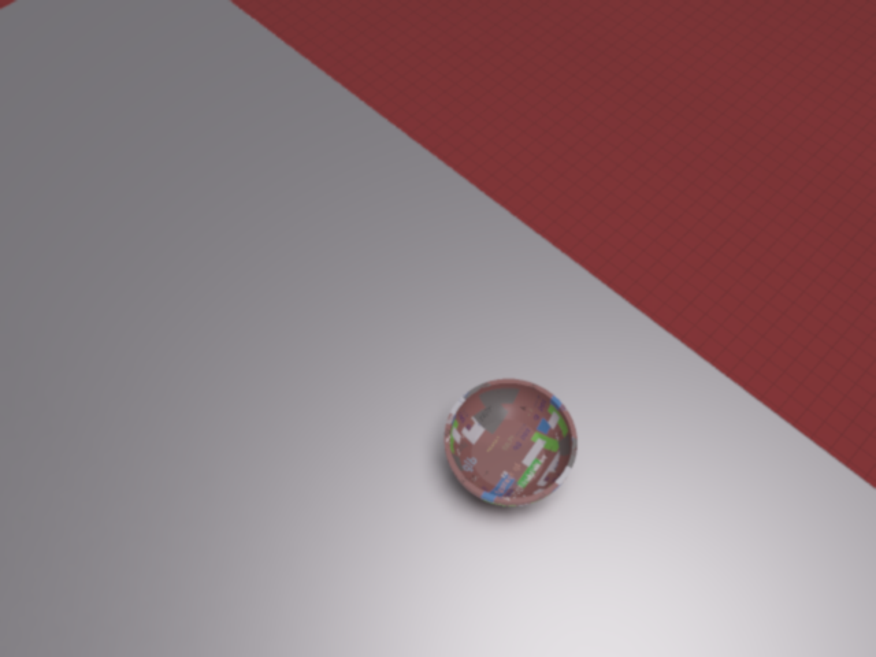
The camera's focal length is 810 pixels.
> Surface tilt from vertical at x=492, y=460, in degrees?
90
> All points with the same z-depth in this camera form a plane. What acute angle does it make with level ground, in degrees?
30
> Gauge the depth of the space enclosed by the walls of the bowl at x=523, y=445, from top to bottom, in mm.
27
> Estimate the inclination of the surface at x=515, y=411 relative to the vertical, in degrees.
48
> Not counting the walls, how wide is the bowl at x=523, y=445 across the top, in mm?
82
